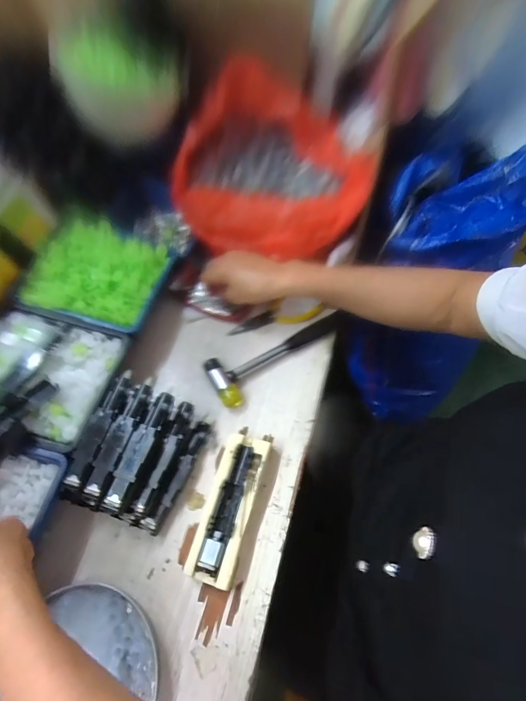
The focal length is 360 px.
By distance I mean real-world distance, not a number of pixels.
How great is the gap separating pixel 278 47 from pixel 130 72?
365 mm

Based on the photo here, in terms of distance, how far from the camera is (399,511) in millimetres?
388

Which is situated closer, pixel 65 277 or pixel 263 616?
pixel 263 616

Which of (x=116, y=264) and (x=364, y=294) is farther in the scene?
(x=116, y=264)

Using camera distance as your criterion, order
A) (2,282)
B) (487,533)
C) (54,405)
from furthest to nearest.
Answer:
(2,282) → (54,405) → (487,533)

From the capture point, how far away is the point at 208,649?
1.045ft

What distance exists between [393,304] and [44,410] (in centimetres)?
39.5

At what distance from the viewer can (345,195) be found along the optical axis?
444mm

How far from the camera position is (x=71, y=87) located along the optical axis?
472 mm

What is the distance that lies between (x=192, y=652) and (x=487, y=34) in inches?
39.95

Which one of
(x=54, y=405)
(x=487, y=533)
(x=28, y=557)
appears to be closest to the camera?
(x=28, y=557)

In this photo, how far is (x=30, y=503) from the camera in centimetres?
34.0

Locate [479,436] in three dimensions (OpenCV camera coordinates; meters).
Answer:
(0.208, 0.082, 0.343)

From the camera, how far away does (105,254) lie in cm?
46.8

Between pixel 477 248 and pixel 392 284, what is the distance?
0.18m

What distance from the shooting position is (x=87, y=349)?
1.359ft

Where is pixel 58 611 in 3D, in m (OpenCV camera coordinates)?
(-0.186, 0.237, 0.325)

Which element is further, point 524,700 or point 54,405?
point 54,405

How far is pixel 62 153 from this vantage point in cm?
50.2

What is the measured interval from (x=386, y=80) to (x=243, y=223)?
24.1 centimetres

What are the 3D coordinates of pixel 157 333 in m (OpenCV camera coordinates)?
(-0.142, -0.022, 0.479)

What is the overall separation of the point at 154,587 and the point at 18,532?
138 mm

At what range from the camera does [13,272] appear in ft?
1.44
